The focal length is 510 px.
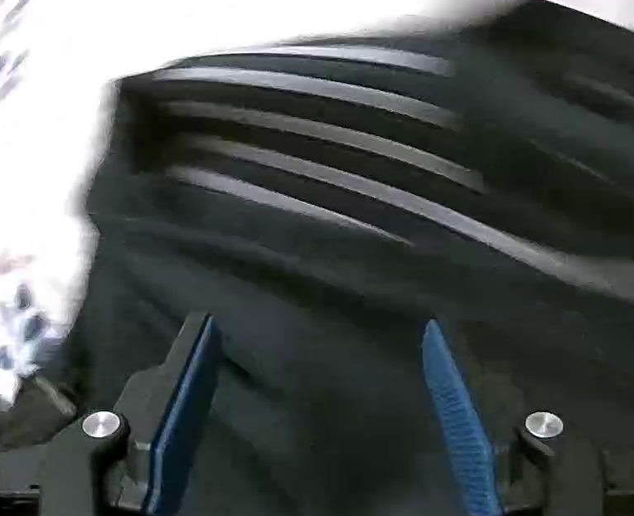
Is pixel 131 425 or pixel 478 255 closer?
pixel 131 425

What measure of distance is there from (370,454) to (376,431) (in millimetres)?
11

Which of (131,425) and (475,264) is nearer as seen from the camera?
(131,425)

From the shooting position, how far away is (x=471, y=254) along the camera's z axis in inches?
8.40

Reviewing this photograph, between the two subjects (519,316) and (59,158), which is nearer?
(519,316)

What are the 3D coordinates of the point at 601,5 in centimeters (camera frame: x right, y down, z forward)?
(14.0, -11.8, 19.8)

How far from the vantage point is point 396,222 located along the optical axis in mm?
227

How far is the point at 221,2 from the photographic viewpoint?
0.28 meters

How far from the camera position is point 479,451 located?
0.08m

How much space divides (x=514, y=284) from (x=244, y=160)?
0.482 ft

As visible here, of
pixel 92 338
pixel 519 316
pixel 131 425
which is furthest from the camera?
pixel 92 338

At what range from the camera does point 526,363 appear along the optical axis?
0.20 metres

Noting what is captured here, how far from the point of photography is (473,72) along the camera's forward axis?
0.21 metres

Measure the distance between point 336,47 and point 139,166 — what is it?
131 mm

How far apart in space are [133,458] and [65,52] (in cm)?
35.1

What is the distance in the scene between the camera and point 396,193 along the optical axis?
0.23m

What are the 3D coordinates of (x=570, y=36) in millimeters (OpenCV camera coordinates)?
(120, -100, 201)

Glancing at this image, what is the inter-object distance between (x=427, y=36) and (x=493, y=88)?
0.140 ft

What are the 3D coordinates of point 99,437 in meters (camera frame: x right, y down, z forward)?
(-0.035, 0.030, 0.074)

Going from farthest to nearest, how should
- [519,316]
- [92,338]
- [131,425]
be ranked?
[92,338] → [519,316] → [131,425]

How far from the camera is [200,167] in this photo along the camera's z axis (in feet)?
0.88

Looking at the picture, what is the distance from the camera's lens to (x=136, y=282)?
0.27 m

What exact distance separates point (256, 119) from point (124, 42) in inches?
5.16
